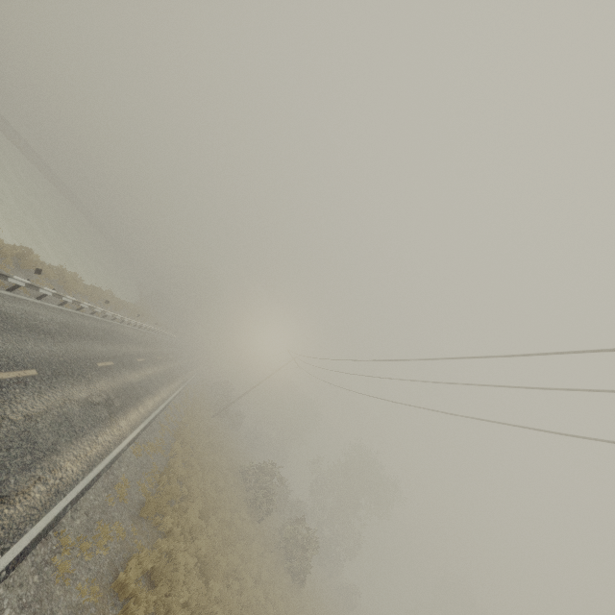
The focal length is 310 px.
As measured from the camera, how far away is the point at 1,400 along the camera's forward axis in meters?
7.64

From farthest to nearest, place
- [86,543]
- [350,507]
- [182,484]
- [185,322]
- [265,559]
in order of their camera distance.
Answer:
1. [185,322]
2. [350,507]
3. [265,559]
4. [182,484]
5. [86,543]

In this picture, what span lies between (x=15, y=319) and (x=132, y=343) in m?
13.5

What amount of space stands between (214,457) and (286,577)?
913 centimetres

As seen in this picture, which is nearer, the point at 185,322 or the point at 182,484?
the point at 182,484

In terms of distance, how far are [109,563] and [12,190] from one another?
31.0 metres

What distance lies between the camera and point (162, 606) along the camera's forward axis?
331 inches

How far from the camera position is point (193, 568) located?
11.2m

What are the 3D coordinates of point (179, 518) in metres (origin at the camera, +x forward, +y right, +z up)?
(12.35, -5.15, -8.47)

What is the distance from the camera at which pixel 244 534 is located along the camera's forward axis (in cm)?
1844

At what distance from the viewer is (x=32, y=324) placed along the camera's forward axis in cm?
1164

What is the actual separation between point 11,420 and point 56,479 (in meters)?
1.82

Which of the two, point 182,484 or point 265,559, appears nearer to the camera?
point 182,484

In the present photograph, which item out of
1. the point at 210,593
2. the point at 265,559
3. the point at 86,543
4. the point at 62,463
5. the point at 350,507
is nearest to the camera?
the point at 86,543

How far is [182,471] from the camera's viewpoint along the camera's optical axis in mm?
15008

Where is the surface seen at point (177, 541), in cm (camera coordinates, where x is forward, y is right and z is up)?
(1107, -469, -842)

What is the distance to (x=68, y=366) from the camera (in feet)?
39.2

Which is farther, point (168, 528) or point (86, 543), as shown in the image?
point (168, 528)

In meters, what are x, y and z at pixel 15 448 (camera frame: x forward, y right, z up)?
(7.12, -6.75, -3.26)
